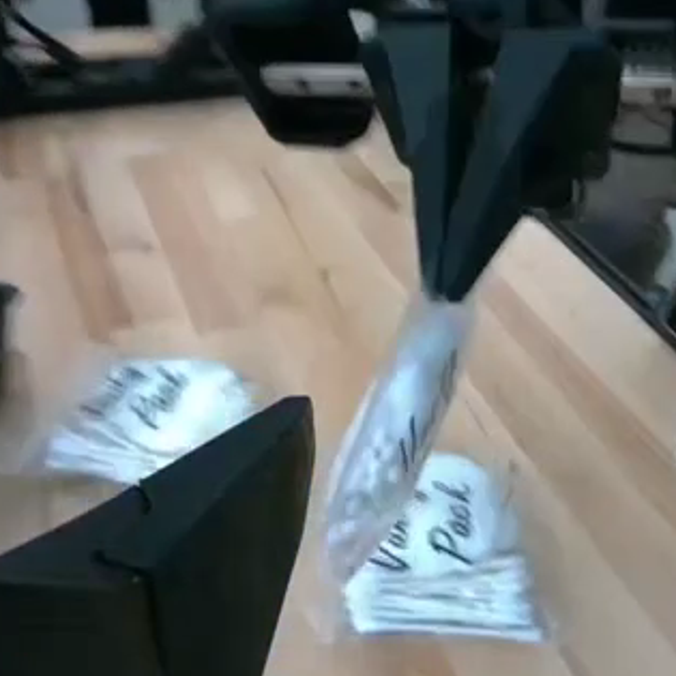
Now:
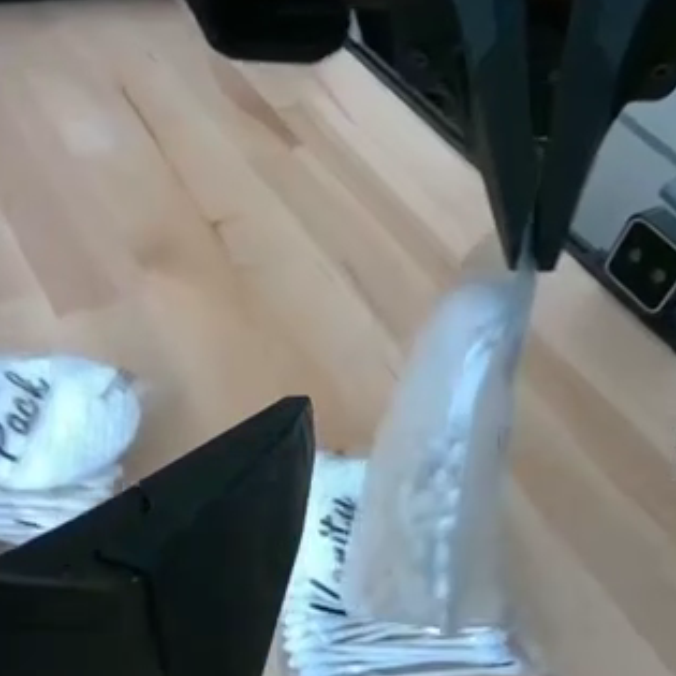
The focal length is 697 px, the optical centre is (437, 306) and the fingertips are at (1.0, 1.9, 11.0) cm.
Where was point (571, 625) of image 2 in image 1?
[591, 609]
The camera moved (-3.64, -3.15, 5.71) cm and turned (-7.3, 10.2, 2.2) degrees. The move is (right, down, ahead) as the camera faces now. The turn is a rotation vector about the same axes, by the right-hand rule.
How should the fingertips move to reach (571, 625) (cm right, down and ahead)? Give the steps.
In image 1: (591, 609)
Lens distortion: small
Without the rotation = (591, 609) rotated by (7.3, -10.2, -2.2) degrees = (470, 499)
Parallax in y = 499 − 625 = -126 px
Pixels from centre = 499 − 306 = 193 px
Depth = (focal length × move down − pixels from centre × move ahead) ÷ parallax = (697 × (-3.15) − 193 × 5.71) ÷ (-126) = (-2195.55 − 1102.03) ÷ (-126) = -3297.58 ÷ (-126) = 26.2 cm
Right of the camera = (x − centre x) × depth ÷ focal length = (571 − 437) × 26.2 ÷ 697 = 5.0 cm
Down from the camera = (y − centre y) × depth ÷ focal length = (625 − 306) × 26.2 ÷ 697 = 12.0 cm
Offset = (right, down, depth) − fingertips = (5.0, 12.0, 26.2) − (1.0, 1.9, 11.0) = (4.0, 10.1, 15.2) cm
Between the fingers? no
